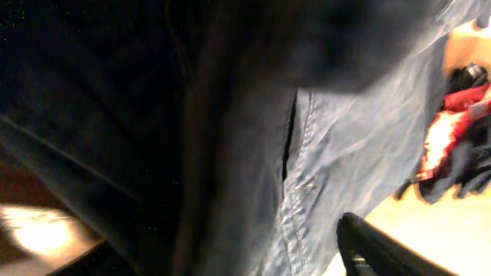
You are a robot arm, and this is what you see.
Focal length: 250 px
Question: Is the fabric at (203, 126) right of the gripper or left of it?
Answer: left

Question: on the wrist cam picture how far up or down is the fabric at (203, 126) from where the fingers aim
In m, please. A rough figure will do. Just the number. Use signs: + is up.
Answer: 0.04

